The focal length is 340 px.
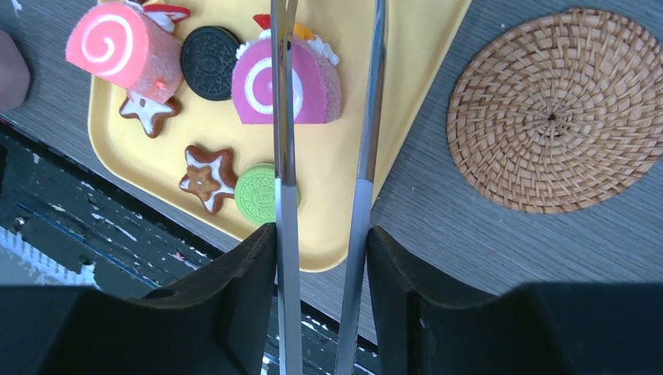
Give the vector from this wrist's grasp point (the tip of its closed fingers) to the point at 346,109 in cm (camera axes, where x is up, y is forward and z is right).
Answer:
(6.9, 6.1, 1.5)

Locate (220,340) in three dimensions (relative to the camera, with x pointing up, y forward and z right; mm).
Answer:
(-30, 67, -21)

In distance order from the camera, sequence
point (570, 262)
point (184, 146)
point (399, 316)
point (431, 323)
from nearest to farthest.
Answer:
point (431, 323), point (399, 316), point (570, 262), point (184, 146)

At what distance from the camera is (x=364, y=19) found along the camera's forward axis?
192 mm

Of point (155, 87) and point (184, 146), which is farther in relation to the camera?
point (184, 146)

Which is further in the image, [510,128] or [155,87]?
[155,87]

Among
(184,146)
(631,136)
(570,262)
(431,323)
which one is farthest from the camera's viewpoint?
(184,146)

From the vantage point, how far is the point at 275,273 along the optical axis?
135 mm

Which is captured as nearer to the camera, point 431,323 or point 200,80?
point 431,323

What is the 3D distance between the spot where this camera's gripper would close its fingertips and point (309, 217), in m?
0.092

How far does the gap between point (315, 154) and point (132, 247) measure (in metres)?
0.200

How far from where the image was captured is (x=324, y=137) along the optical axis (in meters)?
0.221

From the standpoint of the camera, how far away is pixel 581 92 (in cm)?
17.2

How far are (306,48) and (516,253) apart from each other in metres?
0.176

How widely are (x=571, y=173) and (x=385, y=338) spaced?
15.7cm

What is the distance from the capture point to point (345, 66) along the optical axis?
0.203 meters

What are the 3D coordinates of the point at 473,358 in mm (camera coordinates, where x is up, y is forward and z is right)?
(-24, 48, 21)

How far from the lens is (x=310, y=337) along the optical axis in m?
0.278

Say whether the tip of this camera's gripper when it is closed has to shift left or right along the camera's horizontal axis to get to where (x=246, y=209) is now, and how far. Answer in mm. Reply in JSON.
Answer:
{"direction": "left", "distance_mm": 53}

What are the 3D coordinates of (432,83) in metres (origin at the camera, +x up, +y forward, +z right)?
(0.063, 0.195, 0.061)

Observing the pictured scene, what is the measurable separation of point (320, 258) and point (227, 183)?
0.279 feet

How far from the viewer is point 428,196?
215 millimetres

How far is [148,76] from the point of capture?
0.200 meters

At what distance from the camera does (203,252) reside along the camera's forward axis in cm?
28.3

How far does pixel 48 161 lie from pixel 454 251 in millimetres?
349

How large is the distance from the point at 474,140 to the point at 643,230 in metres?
0.106

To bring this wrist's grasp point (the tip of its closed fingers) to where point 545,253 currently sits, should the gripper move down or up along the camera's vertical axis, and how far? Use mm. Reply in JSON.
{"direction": "down", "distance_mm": 20}
